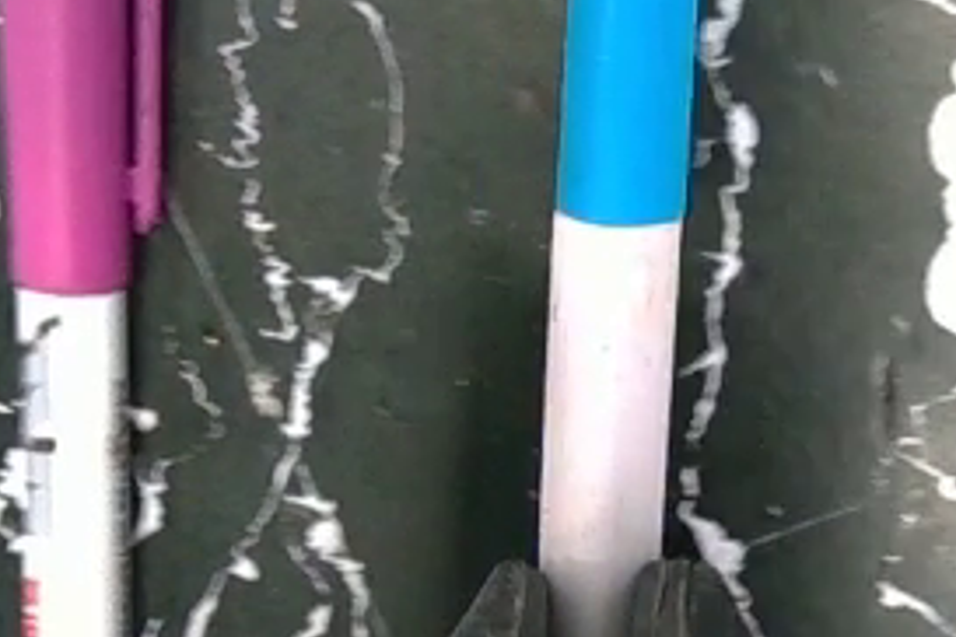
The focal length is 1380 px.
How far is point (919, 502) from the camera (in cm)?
14.8
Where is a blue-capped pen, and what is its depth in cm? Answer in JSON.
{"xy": [604, 456], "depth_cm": 13.7}
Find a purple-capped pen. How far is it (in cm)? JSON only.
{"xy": [75, 173], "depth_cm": 13.4}
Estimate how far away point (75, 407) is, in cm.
14.0
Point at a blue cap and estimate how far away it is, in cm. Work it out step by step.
Location: (632, 54)
Edges: (566, 53), (696, 62)
Span in pixels = √((696 − 566)² + (62 − 53)²) = 130 px
Physical span ≈ 1.2 cm
Distance from the camera = focal length × physical span / span in pixels = 1380 × 1.2 / 130 = 12.7 cm
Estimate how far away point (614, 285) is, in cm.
13.2
